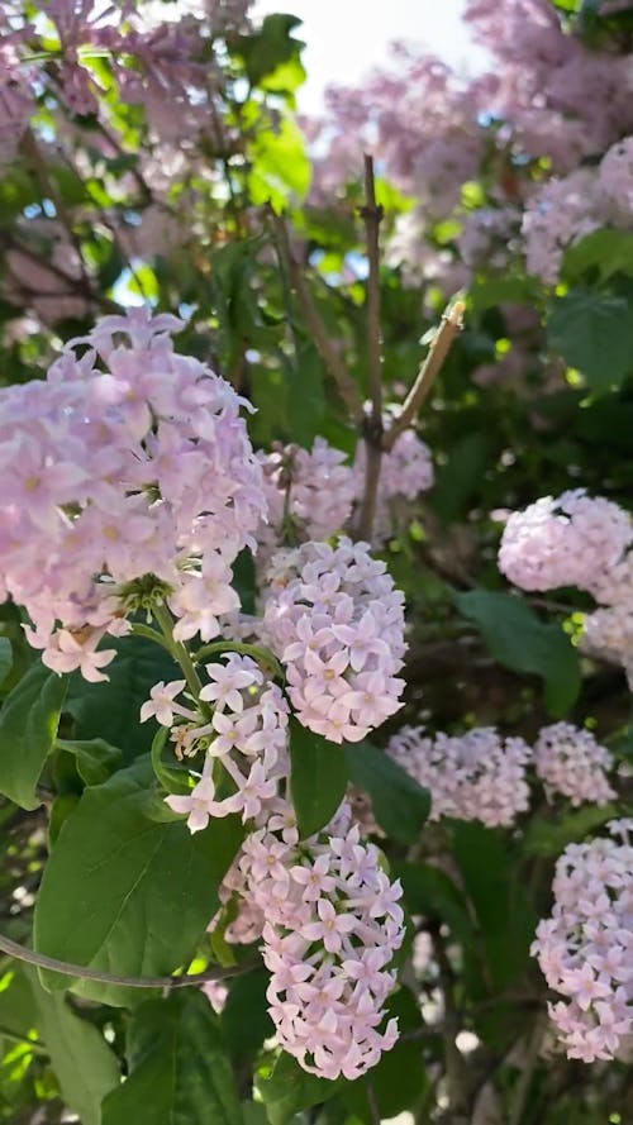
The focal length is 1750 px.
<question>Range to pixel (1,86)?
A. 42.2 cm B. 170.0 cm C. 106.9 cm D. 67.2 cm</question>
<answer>D</answer>
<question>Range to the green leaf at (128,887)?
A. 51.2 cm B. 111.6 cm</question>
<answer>A</answer>
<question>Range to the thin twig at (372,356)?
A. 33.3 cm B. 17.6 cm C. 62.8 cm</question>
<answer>C</answer>
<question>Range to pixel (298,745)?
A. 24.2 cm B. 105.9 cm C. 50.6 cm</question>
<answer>C</answer>
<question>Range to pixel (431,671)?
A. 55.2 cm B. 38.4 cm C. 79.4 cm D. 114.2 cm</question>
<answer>C</answer>
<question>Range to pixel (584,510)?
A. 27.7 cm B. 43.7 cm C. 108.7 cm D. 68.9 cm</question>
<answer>D</answer>
